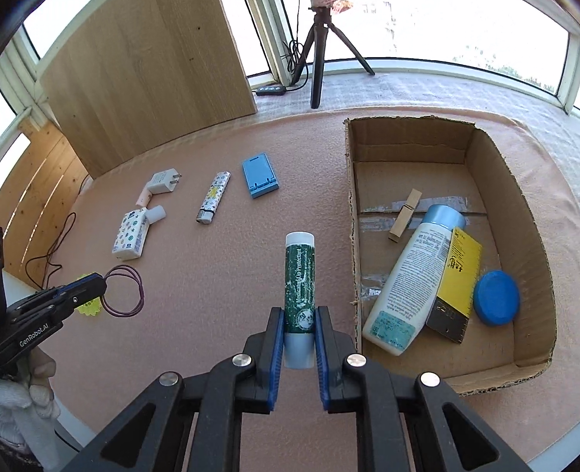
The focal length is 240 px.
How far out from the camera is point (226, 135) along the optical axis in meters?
0.39

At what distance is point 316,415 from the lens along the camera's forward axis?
0.16m

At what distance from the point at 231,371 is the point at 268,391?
0.046 ft

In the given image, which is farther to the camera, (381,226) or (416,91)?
(416,91)

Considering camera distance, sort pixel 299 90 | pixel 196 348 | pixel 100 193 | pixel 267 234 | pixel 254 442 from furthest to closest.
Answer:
pixel 100 193 → pixel 299 90 → pixel 267 234 → pixel 196 348 → pixel 254 442

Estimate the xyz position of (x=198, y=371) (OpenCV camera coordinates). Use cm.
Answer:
(-9.3, 13.3, 19.9)

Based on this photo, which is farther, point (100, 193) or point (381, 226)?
point (100, 193)

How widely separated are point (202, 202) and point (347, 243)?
20.4 centimetres

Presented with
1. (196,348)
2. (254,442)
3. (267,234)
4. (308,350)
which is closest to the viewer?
(308,350)

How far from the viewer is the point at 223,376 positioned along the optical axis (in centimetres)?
6.6

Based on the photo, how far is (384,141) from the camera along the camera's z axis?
246 mm

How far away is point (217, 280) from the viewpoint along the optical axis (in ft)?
0.81

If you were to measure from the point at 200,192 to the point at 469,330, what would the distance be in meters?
0.37

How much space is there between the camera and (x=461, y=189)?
0.22 metres

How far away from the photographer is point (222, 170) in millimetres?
339

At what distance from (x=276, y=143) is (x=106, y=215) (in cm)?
37.7

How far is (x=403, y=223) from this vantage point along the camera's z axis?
0.681ft

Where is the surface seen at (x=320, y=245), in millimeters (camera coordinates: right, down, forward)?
(30, 9, 237)

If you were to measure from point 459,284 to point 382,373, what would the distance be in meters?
0.14

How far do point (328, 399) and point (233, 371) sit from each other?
0.105 feet

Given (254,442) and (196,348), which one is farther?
(196,348)

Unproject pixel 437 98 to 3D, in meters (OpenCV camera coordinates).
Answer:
(0.273, -0.266, 0.334)

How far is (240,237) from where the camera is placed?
26.8 centimetres
